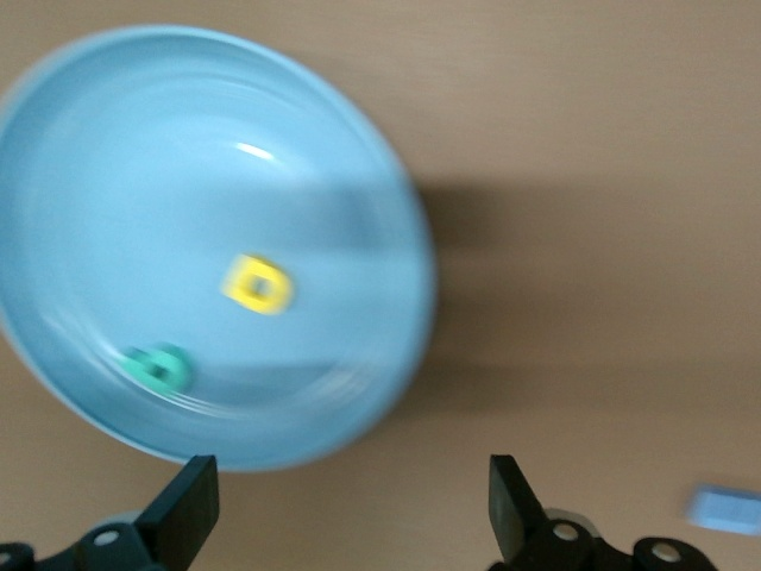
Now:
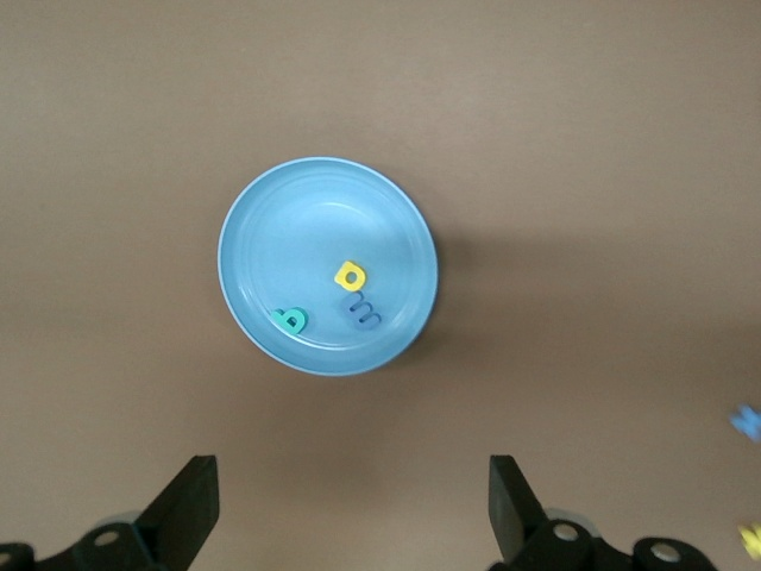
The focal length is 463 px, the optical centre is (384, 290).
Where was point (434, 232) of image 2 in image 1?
[417, 188]
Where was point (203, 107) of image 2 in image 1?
out of view
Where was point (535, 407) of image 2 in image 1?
[606, 490]
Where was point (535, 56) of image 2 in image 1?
out of view
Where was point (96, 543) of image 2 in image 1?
on the gripper
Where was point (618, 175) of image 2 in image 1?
out of view
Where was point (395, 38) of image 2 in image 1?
out of view
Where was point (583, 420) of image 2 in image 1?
[688, 507]
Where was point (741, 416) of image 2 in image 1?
out of view
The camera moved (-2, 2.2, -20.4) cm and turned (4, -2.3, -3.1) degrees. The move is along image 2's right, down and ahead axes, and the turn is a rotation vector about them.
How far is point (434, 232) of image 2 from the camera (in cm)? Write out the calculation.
In image 1: (417, 188)
Lens distortion: small
With the camera's turn undone = (417, 188) rotated by (-4, 2.3, 3.1) degrees = (440, 224)
Parallax in y = 224 - 232 = -8 px, too small to triangulate
Depth ~ 41.3 cm
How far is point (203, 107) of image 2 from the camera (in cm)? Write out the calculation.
In image 1: out of view, so can't triangulate
Depth ~ 40.6 cm
